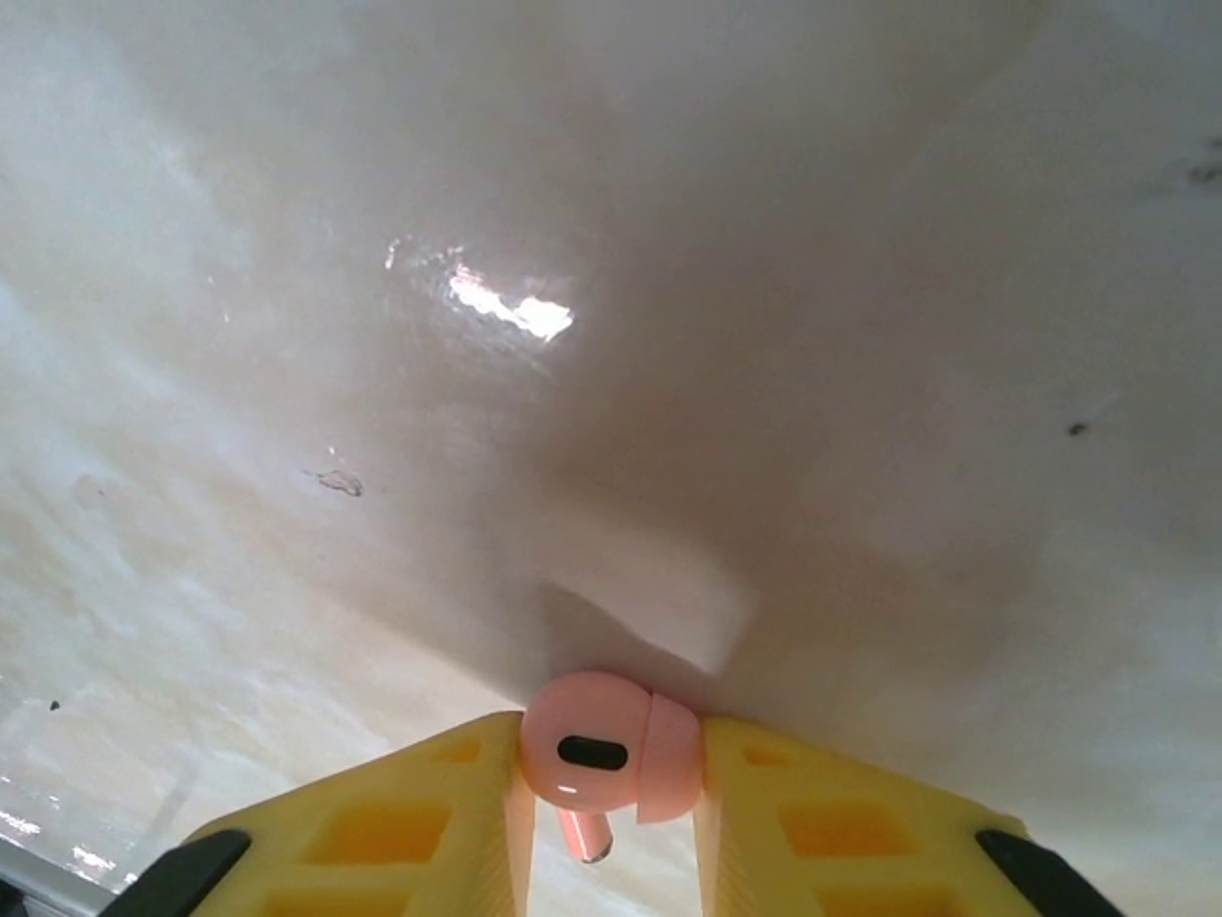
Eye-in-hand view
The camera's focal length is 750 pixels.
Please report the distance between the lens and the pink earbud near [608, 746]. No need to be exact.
8cm
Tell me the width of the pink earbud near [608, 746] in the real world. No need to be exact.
2cm
